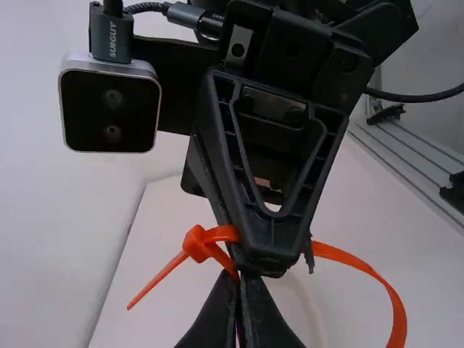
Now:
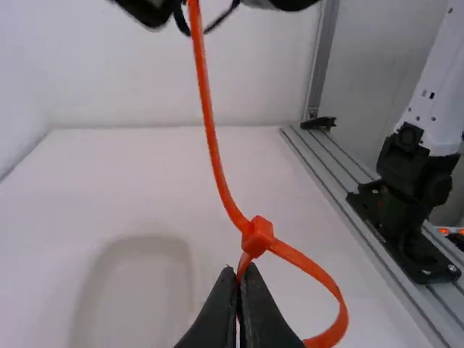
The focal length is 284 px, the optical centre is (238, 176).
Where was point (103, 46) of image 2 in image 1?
hidden
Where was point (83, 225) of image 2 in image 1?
[201, 267]
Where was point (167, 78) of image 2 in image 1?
hidden
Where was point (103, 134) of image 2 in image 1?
hidden
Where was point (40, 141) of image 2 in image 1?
[142, 197]
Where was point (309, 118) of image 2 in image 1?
[375, 111]
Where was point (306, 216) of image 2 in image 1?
[399, 220]
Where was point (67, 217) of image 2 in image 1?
[186, 263]
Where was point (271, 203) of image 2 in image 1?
[360, 213]
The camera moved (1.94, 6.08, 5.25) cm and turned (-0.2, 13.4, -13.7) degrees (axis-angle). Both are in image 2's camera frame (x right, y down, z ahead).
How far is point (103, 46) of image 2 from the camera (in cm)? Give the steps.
Same point in image 1: hidden, so can't triangulate
Estimated depth ≈ 74.8 cm
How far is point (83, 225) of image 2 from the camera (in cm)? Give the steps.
Same point in image 1: (201, 267)
Lens distortion: small
Without the rotation = (201, 267) rotated by (0.2, -13.4, 13.7) degrees = (108, 252)
Shift in y = 252 − 225 = 27 px
Pixels from centre = 252 − 176 = 76 px
Depth = (focal length × move down − pixels from centre × move ahead) / shift = (284 × 6.08 − 76 × 5.25) / 27 = (1726.72 − 399) / 27 = 1327.72 / 27 = 49.2 cm
